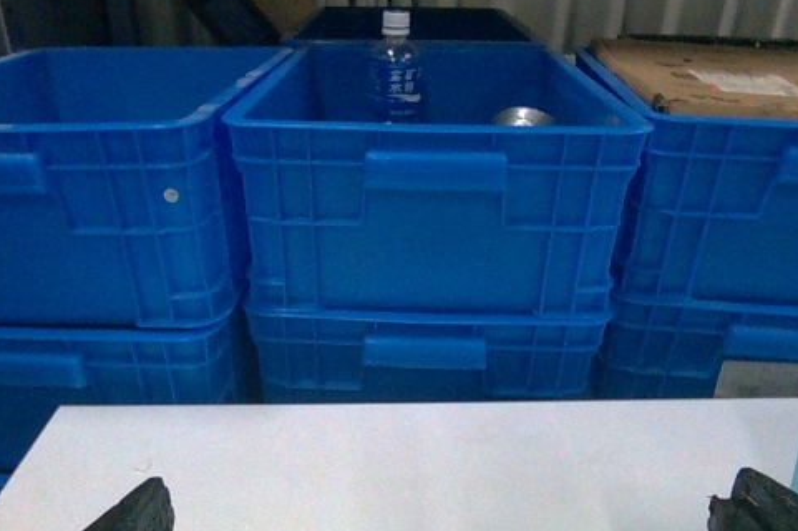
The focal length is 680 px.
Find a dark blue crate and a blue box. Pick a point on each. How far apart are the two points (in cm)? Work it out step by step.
Dark blue crate: at (453, 211), depth ~ 51.4 cm
Blue box: at (40, 186), depth ~ 46.2 cm
Offset across the image ~ 28.9 cm
Depth offset = 51.4 - 46.2 = 5.2 cm
Total distance = sqrt(offset across the image**2 + depth offset**2) = sqrt(28.9**2 + 5.2**2) = 29.4 cm
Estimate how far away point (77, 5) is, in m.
1.005
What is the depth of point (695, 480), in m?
0.469
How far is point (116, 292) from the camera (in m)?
0.515
